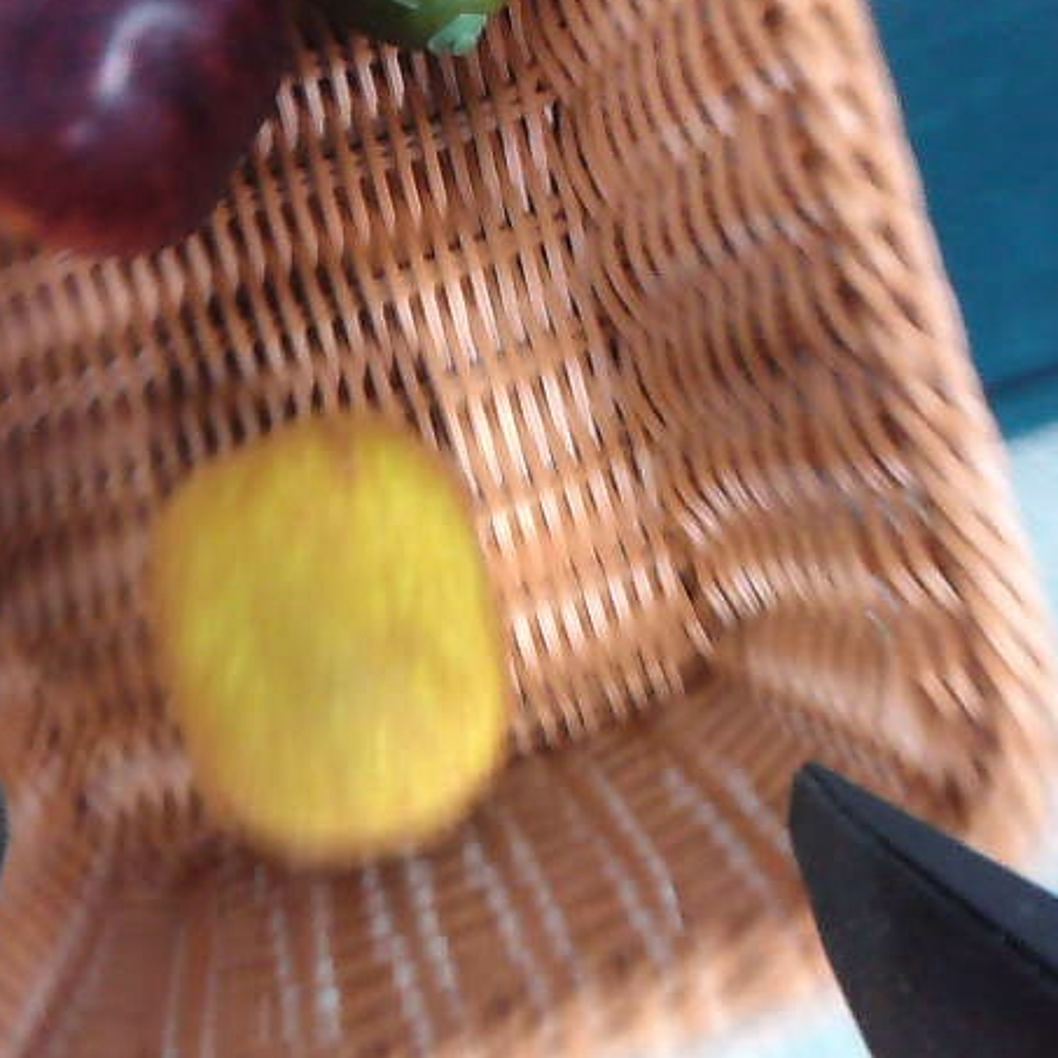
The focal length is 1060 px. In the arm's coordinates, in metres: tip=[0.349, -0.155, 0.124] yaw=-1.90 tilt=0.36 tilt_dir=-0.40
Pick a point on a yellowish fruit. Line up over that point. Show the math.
Yellowish fruit: pixel (328, 636)
Where the gripper would land: (402, 731)
Offset right in the image: about -0.011 m
Offset up in the image: about 0.015 m
Image right, in the arm's axes = (cos(yaw), sin(yaw)) = (cos(-1.90), sin(-1.90)) = (-0.323, -0.946)
Image up, in the arm's axes = (-sin(yaw), cos(yaw)) = (0.946, -0.323)
Move = offset right * image right + offset up * image up = -0.011 * (-0.323, -0.946) + 0.015 * (0.946, -0.323) = (0.018, 0.006) m
Target = tip + move = (0.349, -0.155) + (0.018, 0.006) = (0.367, -0.149) m
Length of the move = sqrt(0.018^2 + 0.006^2) = 0.019 m
Lined up before the move (within 0.02 m)? 0.019 < 0.02, so yes
